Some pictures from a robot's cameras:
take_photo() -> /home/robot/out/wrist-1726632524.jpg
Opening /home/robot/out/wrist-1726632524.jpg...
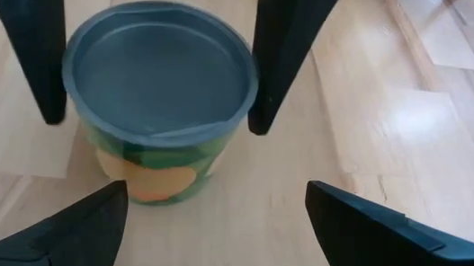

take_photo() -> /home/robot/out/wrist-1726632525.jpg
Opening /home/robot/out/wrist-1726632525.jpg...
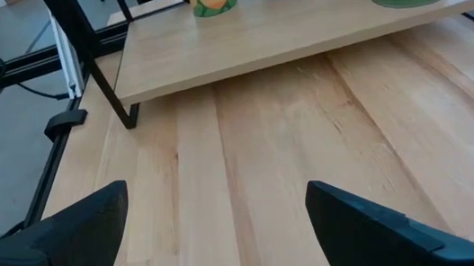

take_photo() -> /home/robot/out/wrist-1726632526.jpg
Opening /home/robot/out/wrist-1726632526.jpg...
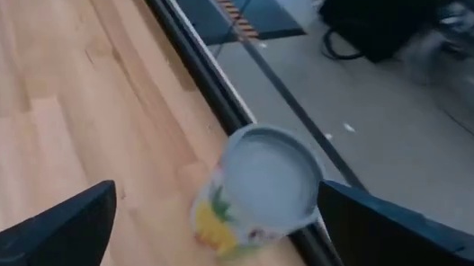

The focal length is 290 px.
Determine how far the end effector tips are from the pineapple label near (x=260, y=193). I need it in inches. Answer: Around 2.6 inches, I'd say.
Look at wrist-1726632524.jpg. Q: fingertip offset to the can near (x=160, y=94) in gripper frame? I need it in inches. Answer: Travel 0.9 inches left, 1.4 inches up and 0.2 inches forward.
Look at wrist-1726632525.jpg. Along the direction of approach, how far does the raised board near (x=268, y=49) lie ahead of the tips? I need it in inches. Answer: Looks like 8.8 inches.
